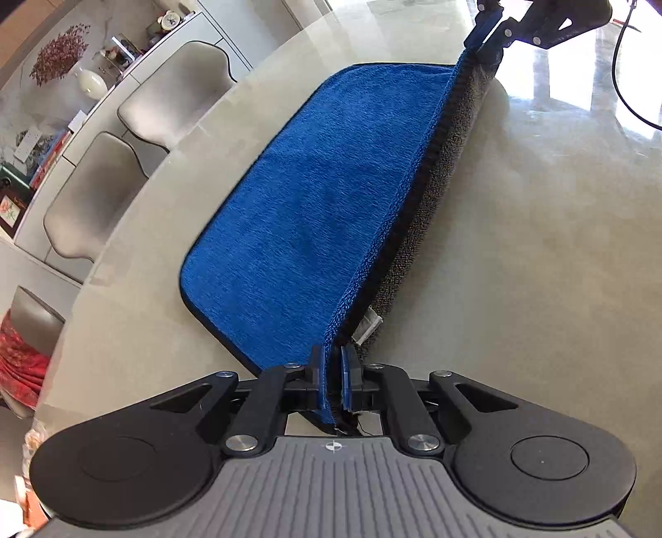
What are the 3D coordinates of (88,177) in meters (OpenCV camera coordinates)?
(-0.837, -0.349, 0.761)

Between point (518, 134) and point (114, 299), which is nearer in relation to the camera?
point (518, 134)

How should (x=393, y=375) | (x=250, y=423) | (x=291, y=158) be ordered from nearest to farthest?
(x=250, y=423), (x=393, y=375), (x=291, y=158)

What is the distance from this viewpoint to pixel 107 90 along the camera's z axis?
86.2 centimetres

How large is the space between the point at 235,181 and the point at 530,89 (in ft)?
1.14

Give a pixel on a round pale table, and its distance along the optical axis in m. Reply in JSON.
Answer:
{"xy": [538, 248], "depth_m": 0.166}

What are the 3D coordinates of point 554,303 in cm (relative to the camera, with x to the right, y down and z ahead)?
(13.2, 1.4, 15.0)

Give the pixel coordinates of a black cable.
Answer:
[622,99]

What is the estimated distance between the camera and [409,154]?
0.747 ft

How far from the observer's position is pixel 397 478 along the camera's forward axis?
5.0cm

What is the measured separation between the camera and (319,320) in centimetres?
20.4

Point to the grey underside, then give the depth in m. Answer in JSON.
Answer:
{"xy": [447, 166], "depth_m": 0.190}

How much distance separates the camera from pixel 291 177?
280 millimetres

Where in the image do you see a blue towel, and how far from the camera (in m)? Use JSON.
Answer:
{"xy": [331, 199], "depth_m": 0.244}

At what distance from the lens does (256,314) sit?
23.0cm

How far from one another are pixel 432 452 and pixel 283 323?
16.9 centimetres

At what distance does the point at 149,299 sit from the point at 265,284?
195 millimetres

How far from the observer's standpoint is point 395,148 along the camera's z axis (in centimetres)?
23.7

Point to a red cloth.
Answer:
(21, 364)

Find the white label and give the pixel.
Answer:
(369, 325)

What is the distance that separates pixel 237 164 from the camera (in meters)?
0.36

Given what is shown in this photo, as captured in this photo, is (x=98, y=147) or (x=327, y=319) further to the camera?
(x=98, y=147)

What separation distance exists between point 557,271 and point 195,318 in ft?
0.98
